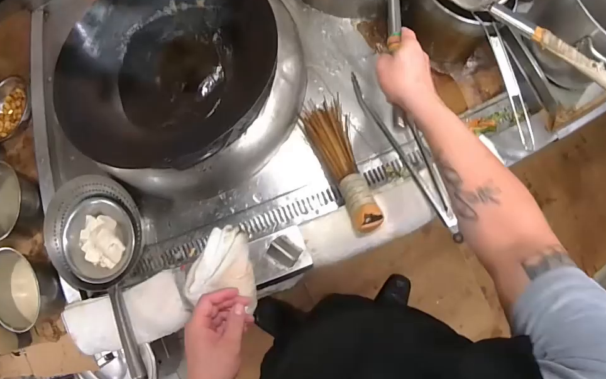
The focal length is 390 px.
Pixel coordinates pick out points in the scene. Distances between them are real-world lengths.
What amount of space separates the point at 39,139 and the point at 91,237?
28.5cm

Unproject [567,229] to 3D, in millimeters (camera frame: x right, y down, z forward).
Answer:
(1124, 220, 1380)

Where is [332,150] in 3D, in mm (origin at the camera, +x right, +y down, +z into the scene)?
(58, -76, 747)

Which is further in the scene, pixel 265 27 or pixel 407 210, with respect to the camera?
pixel 407 210

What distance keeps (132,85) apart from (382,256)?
101.0 cm

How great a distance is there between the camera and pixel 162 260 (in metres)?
0.77

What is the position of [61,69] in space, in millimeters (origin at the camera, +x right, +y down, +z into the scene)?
(-464, -205, 604)

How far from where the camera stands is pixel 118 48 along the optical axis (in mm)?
700

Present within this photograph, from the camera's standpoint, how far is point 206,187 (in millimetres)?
779

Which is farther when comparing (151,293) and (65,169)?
(65,169)

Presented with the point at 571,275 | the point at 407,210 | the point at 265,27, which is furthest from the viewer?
the point at 407,210

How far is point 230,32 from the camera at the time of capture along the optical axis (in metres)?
0.68

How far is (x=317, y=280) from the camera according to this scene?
143.3 centimetres

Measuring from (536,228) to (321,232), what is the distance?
403 millimetres

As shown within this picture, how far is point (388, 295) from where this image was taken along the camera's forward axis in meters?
1.38

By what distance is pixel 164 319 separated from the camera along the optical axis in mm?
653

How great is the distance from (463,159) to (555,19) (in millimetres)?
509

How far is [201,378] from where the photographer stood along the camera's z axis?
41.1 cm

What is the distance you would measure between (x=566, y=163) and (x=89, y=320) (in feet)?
5.89

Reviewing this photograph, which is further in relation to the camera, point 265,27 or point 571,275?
point 265,27

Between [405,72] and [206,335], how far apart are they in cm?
41.1

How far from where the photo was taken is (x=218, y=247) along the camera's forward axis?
634mm

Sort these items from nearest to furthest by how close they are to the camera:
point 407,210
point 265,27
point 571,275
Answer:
1. point 571,275
2. point 265,27
3. point 407,210
